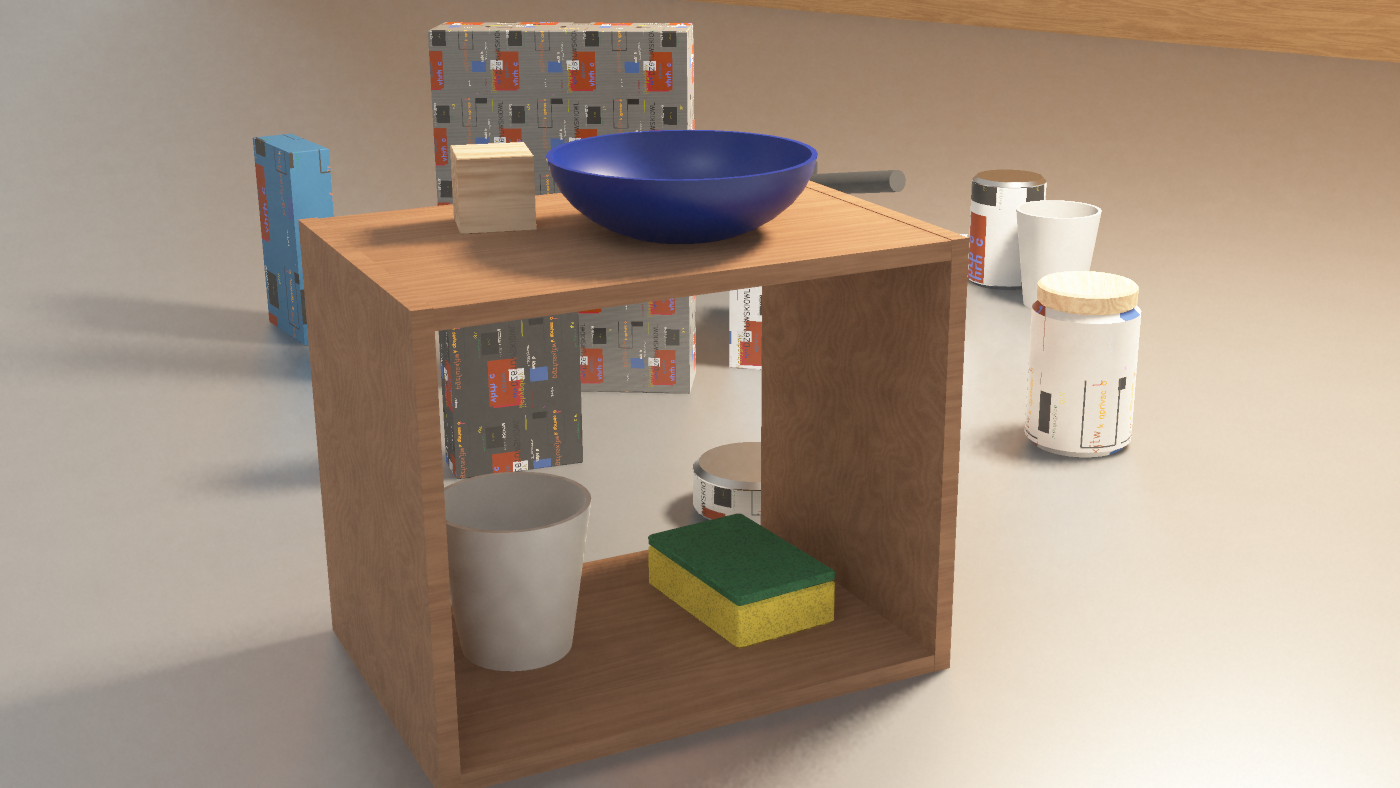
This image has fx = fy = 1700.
Prompt: What distance is the can at pixel <999, 225> from the camera at?
Response: The can at pixel <999, 225> sits about 1.69 meters away.

Prompt: What distance is the cup at pixel <1054, 240> from the camera at?
Response: The cup at pixel <1054, 240> sits about 1.61 meters away.

Prompt: What distance is the surface at <1383, 27> from the camera at?
Response: The surface at <1383, 27> sits about 3.27 meters away.

Prompt: What distance is the jar at pixel <1082, 363> from the camera at?
Response: The jar at pixel <1082, 363> sits about 1.24 meters away.

Prompt: What distance is the surface at <535, 556> from the camera at?
Response: The surface at <535, 556> sits about 0.90 meters away.

Prompt: What distance is the surface at <633, 145> from the camera at?
Response: The surface at <633, 145> sits about 0.94 meters away.

